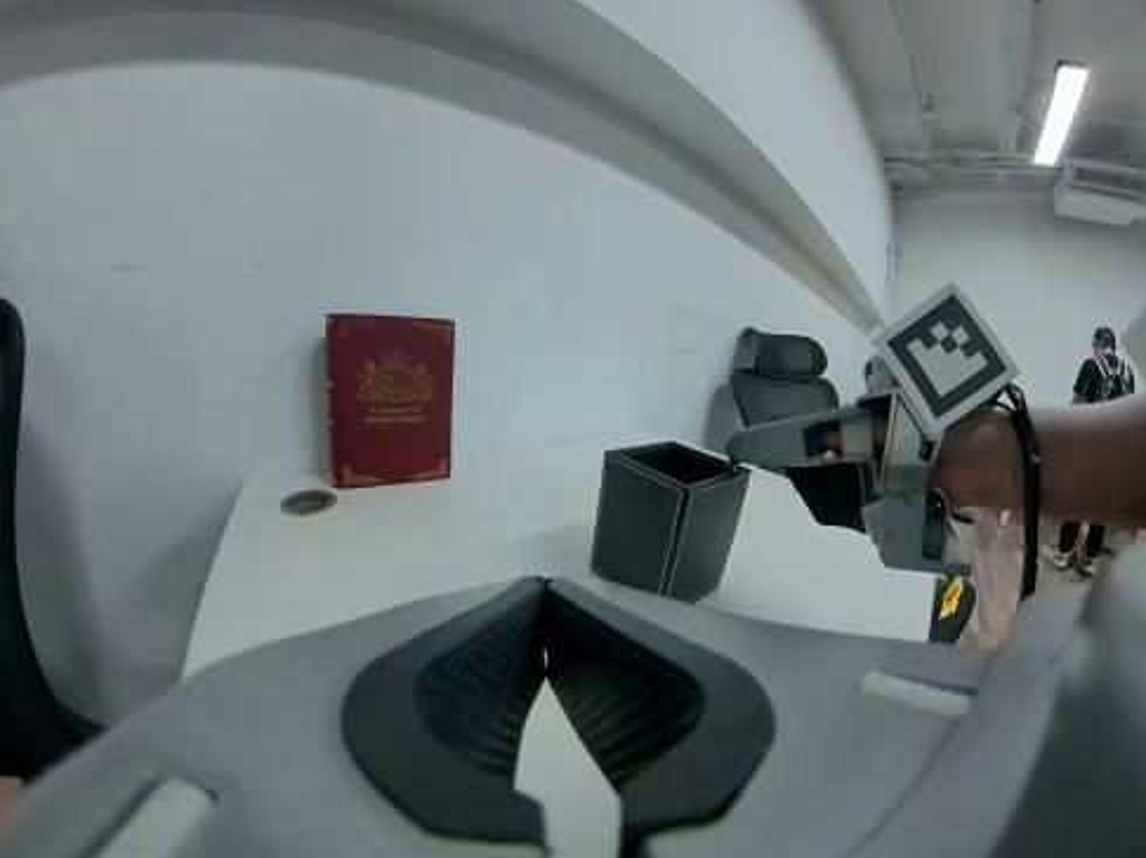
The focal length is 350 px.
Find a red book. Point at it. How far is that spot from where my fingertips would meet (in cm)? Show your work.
Where the fingertips would meet: at (569, 570), depth ≈ 11.0 cm
Red book: at (390, 368), depth ≈ 42.5 cm
Forward = object depth − fingertip depth = 42.5 − 11.0 = 31.5 cm
Right of the fingertips ≈ -20.3 cm
Down from the fingertips ≈ -10.2 cm
Straight-line distance = √(forward² + right² + down²) = √(31.5² + (-20.3)² + (-10.2)²) = 38.8 cm
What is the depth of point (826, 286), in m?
1.609
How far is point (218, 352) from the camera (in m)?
0.351
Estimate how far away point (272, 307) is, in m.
0.381
